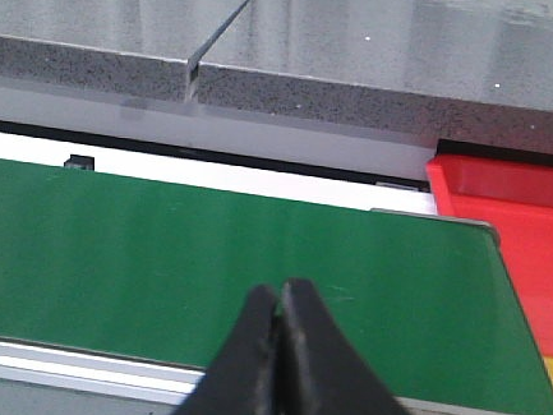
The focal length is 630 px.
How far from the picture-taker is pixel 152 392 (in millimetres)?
270

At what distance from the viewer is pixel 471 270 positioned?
34.8 cm

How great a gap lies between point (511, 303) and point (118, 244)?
0.204 m

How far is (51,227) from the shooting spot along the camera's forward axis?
338 mm

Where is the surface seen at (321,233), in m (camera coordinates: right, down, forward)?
(0.026, 0.015, 0.363)

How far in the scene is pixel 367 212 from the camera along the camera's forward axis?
0.388 metres

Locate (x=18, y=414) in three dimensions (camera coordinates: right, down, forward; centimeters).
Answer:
(-11.4, 9.1, 28.7)

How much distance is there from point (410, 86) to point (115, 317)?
345 millimetres

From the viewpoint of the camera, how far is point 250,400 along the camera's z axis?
78mm

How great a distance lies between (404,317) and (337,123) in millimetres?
263

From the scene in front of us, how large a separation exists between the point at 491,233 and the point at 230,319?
18.1 centimetres

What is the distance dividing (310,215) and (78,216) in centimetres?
13.3

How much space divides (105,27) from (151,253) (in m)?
0.343

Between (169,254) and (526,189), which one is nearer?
(169,254)

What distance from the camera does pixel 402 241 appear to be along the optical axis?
0.364 meters

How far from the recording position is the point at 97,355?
0.875ft

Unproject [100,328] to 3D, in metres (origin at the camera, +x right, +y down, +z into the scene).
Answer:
(-0.076, 0.052, 0.278)

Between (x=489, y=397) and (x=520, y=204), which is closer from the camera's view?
(x=489, y=397)

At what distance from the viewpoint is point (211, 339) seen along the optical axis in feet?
0.916

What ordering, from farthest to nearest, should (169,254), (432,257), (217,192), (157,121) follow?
(157,121)
(217,192)
(432,257)
(169,254)

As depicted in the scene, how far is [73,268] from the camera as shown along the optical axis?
310 millimetres

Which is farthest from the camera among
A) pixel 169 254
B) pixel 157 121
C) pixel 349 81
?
pixel 157 121

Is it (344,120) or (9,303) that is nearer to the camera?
(9,303)
